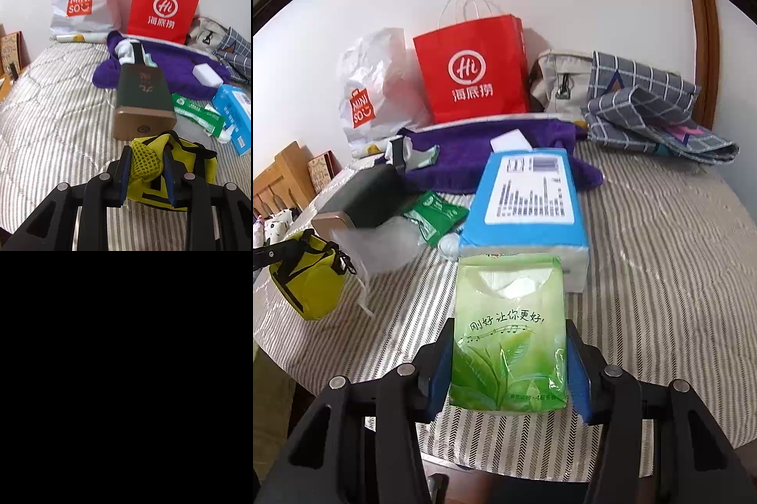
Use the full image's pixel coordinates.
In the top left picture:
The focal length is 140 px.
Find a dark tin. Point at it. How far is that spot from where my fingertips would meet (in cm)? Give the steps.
Where the fingertips would meet: at (146, 150), depth: about 13.1 cm
Dark tin: at (144, 102), depth: about 17.8 cm
Forward = object depth - fingertip depth = 17.8 - 13.1 = 4.7 cm
Right of the fingertips: about -0.2 cm
Down from the fingertips: about -5.0 cm
Straight-line distance = sqrt(forward^2 + right^2 + down^2) = sqrt(4.7^2 + (-0.2)^2 + (-5.0)^2) = 6.9 cm
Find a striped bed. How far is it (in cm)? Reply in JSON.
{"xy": [46, 115], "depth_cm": 19.9}
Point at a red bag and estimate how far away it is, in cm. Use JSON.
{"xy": [162, 6], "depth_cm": 37.2}
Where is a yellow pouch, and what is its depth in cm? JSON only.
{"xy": [148, 161], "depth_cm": 10.2}
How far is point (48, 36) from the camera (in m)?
0.465
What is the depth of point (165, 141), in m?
0.118
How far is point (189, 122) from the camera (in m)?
0.265
